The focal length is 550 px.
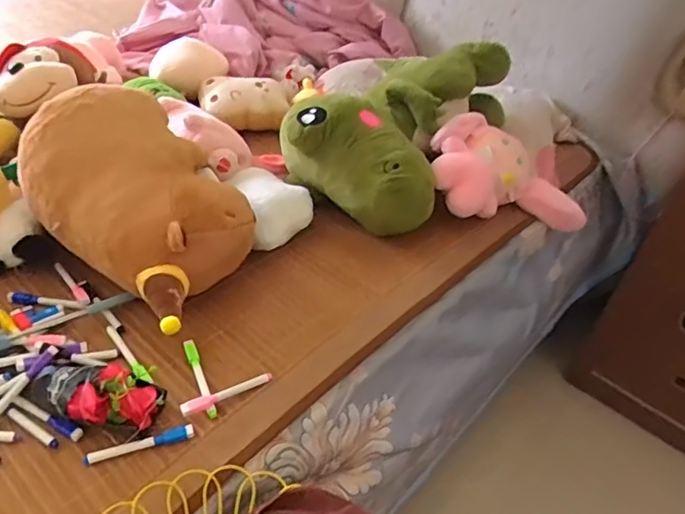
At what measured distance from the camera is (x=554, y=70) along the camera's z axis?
1.228 metres

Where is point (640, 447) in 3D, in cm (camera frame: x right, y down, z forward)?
(69.6, 44.5, 132.5)

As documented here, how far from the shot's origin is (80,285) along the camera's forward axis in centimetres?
73.4

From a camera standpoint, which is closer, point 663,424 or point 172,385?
point 172,385

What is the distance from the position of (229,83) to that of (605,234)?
2.749ft

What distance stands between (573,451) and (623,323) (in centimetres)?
43.7

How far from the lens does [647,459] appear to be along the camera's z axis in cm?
133.6

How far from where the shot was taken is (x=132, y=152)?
680 mm

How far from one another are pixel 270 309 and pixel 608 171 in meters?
0.830

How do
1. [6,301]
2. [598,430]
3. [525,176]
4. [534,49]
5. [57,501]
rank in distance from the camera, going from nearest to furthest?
1. [57,501]
2. [6,301]
3. [525,176]
4. [534,49]
5. [598,430]

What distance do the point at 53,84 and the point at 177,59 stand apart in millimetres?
270

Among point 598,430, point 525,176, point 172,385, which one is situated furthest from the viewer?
point 598,430

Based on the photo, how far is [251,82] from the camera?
1.124m

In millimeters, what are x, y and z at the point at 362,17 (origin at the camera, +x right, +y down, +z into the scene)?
(46, -580, 1331)

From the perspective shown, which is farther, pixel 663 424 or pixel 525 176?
pixel 663 424

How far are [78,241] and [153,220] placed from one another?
4.16 inches

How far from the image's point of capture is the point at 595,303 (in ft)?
3.992

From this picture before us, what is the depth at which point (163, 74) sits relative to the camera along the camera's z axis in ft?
3.701

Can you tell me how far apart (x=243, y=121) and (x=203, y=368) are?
23.34 inches

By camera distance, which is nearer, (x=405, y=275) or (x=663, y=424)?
(x=405, y=275)

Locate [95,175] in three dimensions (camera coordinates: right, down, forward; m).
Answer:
(-0.309, -0.102, 0.671)

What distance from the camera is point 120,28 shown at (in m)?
1.495

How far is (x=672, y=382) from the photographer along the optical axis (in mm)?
1206
